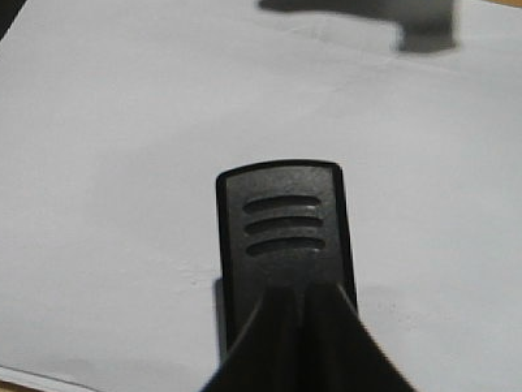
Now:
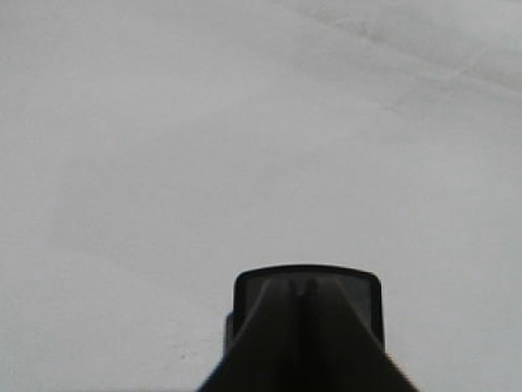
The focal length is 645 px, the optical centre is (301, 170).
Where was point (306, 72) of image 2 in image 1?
[271, 69]
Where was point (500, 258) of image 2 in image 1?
[434, 189]
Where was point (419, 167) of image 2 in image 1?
[367, 130]
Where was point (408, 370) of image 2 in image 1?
[369, 275]
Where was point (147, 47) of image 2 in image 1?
[143, 62]
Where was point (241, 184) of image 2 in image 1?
[227, 155]
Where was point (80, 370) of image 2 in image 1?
[114, 301]
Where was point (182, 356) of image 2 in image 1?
[193, 283]
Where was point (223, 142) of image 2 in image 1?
[210, 126]
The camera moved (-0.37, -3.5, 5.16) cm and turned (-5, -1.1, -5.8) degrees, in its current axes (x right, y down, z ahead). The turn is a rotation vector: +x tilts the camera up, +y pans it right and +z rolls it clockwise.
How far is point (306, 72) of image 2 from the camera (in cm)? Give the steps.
In image 1: (271, 69)
Lens distortion: small
Without the rotation = (271, 69) rotated by (5, 1.1, 5.8) degrees = (296, 9)
Parallax in y = 9 - 72 = -63 px
Pixels from centre = 9 - 170 = -161 px
Depth = (focal length * move down - pixels from centre * move ahead) / parallax = (645 * (-3.5) - (-161) * 5.16) / (-63) = (-2257.5 - (-830.76)) / (-63) = -1426.74 / (-63) = 22.6 cm
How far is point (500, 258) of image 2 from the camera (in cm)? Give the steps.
In image 1: (434, 189)
Lens distortion: small
Without the rotation = (434, 189) rotated by (5, 1.1, 5.8) degrees = (447, 147)
Parallax in y = 147 - 258 = -111 px
Pixels from centre = 147 - 170 = -23 px
Depth = (focal length * move down - pixels from centre * move ahead) / parallax = (645 * (-3.5) - (-23) * 5.16) / (-111) = (-2257.5 - (-118.68)) / (-111) = -2138.82 / (-111) = 19.3 cm
